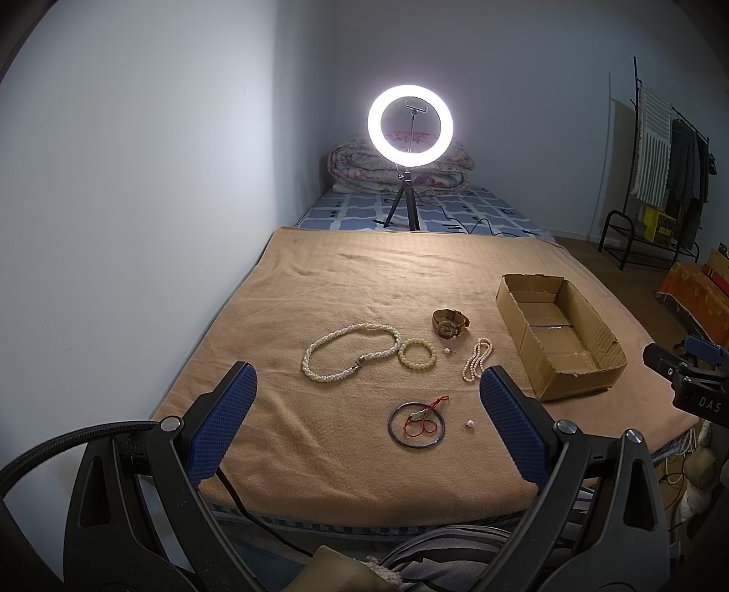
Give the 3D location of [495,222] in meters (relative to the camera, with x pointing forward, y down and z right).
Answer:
(1.045, -0.262, 0.536)

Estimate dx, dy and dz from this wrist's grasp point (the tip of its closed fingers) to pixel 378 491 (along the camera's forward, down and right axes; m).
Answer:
(0.105, 0.178, 0.014)

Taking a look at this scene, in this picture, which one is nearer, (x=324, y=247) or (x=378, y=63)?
(x=324, y=247)

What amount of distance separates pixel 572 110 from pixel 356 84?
161.8 centimetres

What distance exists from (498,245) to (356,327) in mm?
568

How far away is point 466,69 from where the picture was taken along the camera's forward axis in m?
1.34

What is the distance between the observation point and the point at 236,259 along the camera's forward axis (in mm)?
581

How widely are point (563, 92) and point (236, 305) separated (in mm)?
2389

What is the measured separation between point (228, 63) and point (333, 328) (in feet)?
1.92

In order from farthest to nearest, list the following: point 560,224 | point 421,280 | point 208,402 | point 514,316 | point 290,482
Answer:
point 560,224 > point 421,280 > point 514,316 > point 290,482 > point 208,402

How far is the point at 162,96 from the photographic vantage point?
0.26 m

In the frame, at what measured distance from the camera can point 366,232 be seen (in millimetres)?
840

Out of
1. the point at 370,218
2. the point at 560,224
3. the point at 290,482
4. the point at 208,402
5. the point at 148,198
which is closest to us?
the point at 208,402

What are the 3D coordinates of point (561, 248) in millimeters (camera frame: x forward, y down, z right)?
(807, -134, 691)

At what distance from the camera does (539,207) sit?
71.45 inches

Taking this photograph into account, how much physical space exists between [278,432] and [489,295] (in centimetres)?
47.8

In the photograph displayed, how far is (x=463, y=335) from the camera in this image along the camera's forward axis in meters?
0.45

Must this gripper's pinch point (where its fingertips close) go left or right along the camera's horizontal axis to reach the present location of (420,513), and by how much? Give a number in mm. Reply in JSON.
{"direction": "right", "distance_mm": 57}

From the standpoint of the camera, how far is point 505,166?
1681 millimetres

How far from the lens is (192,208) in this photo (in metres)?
0.41

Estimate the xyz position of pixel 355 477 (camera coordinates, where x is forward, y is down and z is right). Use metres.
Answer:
(0.250, 0.204, -0.011)

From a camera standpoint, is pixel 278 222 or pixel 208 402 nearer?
pixel 208 402

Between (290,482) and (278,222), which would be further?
(278,222)

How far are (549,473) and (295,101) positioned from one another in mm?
1093

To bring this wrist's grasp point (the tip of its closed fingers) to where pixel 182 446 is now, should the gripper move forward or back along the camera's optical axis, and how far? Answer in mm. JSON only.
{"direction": "back", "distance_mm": 72}

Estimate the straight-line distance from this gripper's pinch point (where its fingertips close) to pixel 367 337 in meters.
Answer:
0.32

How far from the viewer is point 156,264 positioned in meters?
0.33
